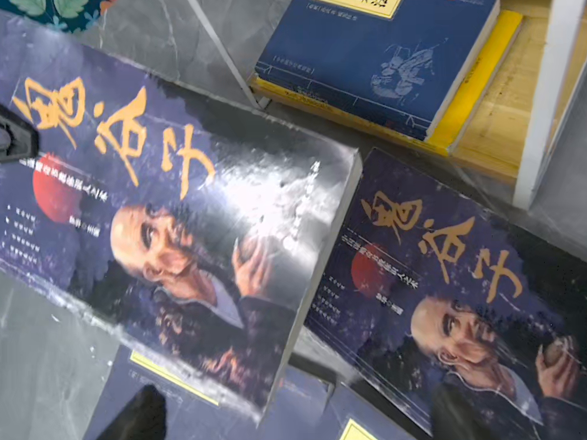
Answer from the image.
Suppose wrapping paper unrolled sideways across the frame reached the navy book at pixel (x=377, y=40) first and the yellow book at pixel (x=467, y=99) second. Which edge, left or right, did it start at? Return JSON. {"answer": "left"}
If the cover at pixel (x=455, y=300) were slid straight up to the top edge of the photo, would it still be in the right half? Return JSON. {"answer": "yes"}
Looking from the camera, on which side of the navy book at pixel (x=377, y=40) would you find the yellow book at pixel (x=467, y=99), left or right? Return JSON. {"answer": "right"}
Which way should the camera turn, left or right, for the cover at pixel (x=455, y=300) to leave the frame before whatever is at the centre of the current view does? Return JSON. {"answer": "left"}
